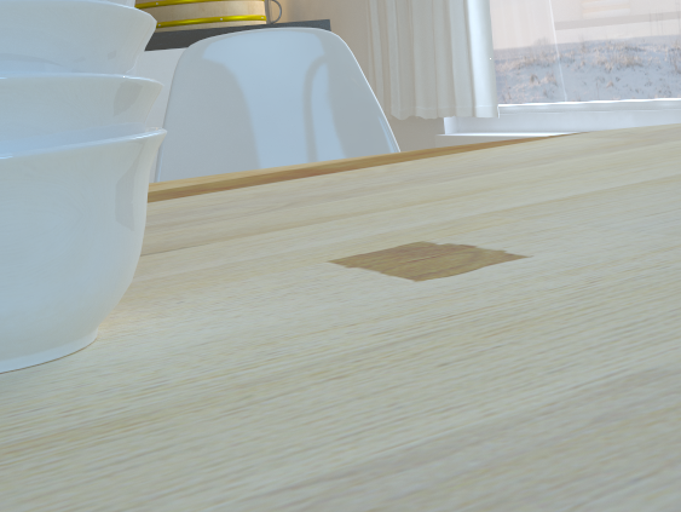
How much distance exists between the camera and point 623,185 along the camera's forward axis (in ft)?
2.39

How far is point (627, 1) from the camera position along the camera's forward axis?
10.4 ft

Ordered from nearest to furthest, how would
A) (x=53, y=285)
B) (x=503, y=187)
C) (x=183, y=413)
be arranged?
(x=183, y=413)
(x=53, y=285)
(x=503, y=187)

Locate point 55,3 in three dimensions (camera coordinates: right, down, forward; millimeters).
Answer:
(-101, -89, 373)

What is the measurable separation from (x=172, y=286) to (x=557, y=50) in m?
3.14

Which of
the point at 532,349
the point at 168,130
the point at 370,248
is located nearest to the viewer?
the point at 532,349

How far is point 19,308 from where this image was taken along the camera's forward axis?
390mm

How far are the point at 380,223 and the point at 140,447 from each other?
1.26 ft

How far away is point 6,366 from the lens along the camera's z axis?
0.41 m

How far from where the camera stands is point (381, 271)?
0.52 m

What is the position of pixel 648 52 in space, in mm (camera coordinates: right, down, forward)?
(928, -607, 3151)

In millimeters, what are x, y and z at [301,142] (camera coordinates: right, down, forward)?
(-59, -173, 1628)

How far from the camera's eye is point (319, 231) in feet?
2.20

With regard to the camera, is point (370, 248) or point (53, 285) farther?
point (370, 248)

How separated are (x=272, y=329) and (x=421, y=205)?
0.33 meters

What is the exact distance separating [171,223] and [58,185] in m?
0.41

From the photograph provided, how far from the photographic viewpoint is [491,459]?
271 mm

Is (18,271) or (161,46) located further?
(161,46)

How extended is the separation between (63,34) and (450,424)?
0.65ft

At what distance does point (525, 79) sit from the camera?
367cm

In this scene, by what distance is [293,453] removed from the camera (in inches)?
11.5

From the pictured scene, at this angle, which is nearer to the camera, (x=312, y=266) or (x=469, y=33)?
(x=312, y=266)

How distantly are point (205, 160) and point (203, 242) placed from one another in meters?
0.93
